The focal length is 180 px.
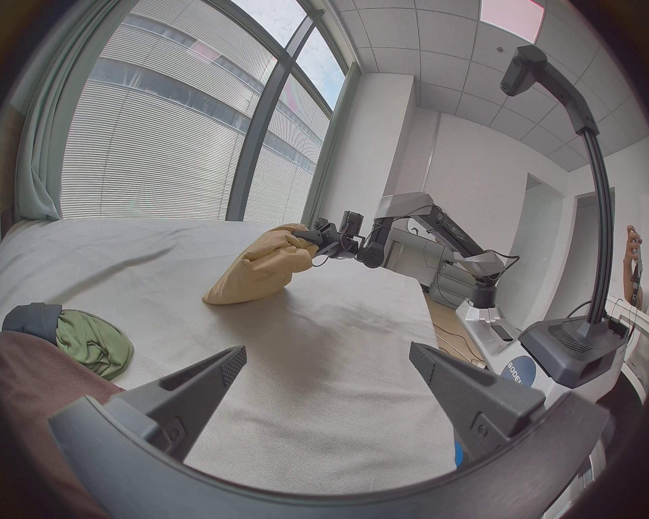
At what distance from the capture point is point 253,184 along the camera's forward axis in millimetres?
1436

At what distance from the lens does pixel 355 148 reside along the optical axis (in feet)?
6.557

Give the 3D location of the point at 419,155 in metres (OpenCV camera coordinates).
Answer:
(1.512, -1.657, 2.322)

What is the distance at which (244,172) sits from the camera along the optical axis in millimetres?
1294

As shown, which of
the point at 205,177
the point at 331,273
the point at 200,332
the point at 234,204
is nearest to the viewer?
the point at 200,332

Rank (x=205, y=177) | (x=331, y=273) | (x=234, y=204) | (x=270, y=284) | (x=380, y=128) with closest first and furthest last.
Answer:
(x=270, y=284)
(x=331, y=273)
(x=205, y=177)
(x=234, y=204)
(x=380, y=128)

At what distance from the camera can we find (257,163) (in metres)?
1.376

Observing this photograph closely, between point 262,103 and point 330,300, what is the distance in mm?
1684

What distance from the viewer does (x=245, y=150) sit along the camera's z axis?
1.256 meters

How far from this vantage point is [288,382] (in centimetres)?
22.9

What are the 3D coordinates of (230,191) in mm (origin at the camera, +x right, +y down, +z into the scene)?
(-806, -584, 1337)

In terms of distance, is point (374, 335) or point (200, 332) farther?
point (374, 335)

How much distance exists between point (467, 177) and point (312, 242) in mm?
3104

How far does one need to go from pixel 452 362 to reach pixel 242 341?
309 millimetres

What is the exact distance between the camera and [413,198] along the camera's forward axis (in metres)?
0.396

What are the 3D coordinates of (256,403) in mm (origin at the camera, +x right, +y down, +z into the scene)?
(-89, 188, 178)

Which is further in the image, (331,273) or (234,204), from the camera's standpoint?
(234,204)

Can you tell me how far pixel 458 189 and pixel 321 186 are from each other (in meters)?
2.123

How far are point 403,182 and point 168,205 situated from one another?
115.20 inches

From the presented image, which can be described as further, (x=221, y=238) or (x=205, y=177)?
(x=205, y=177)

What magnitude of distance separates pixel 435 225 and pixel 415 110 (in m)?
3.183

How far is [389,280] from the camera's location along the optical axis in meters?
0.934

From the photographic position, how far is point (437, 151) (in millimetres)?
2195
